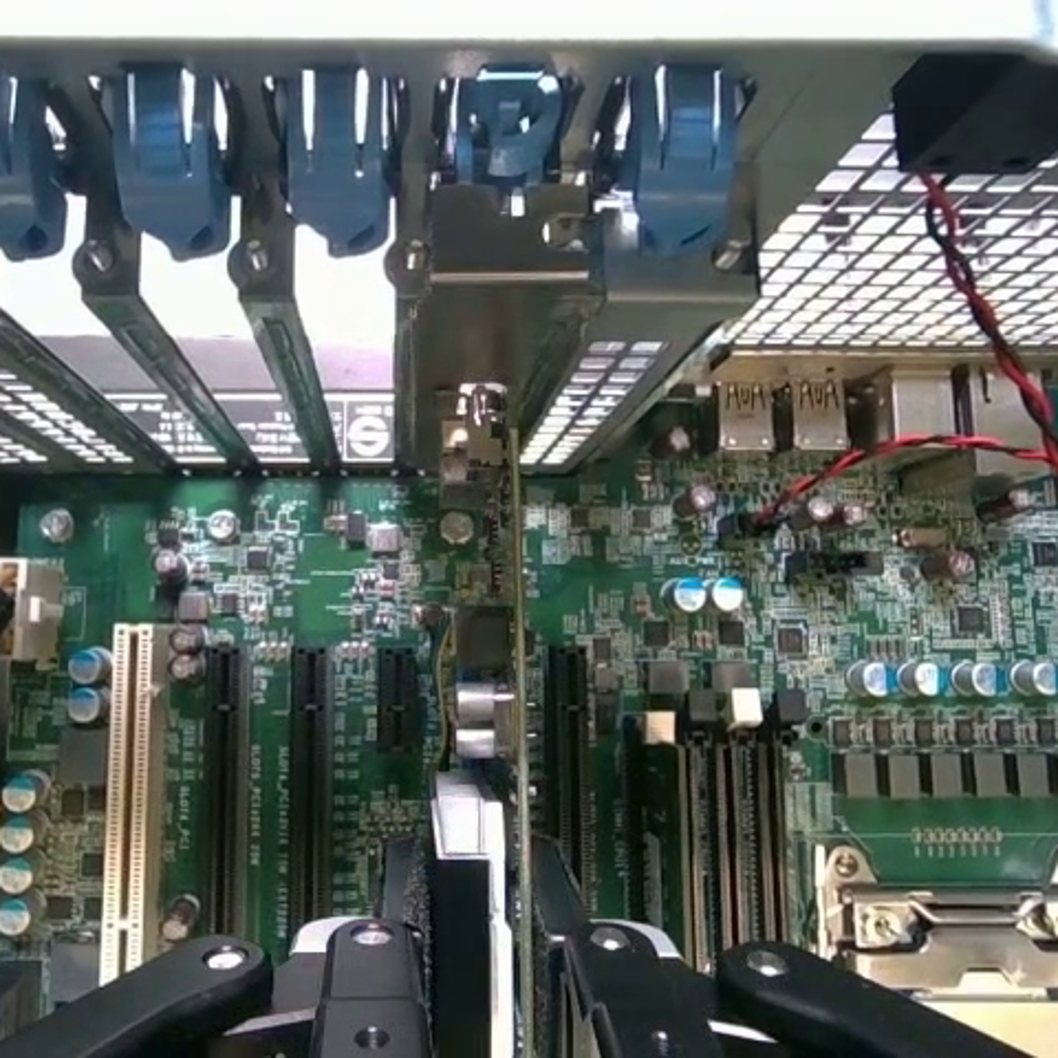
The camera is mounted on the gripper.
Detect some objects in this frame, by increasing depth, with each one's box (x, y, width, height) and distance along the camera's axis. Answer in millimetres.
- blue plastic latch: [108, 64, 123, 196], 97 mm
- blue plastic latch: [619, 66, 119, 190], 98 mm
- blue plastic latch: [282, 68, 108, 190], 101 mm
- blue plastic latch: [454, 66, 110, 124], 101 mm
- white PCI slot: [99, 624, 71, 361], 202 mm
- cylindrical capacitor: [0, 769, 51, 44], 203 mm
- cylindrical capacitor: [66, 685, 44, 40], 206 mm
- cylindrical capacitor: [66, 646, 46, 39], 208 mm
- black RAM slot: [542, 646, 49, 253], 209 mm
- cylindrical capacitor: [1010, 659, 48, 38], 209 mm
- cylindrical capacitor: [846, 661, 44, 38], 210 mm
- black PCIe slot: [203, 646, 46, 289], 210 mm
- cylindrical capacitor: [950, 661, 46, 38], 211 mm
- black PCIe slot: [287, 648, 46, 287], 211 mm
- cylindrical capacitor: [661, 577, 47, 38], 212 mm

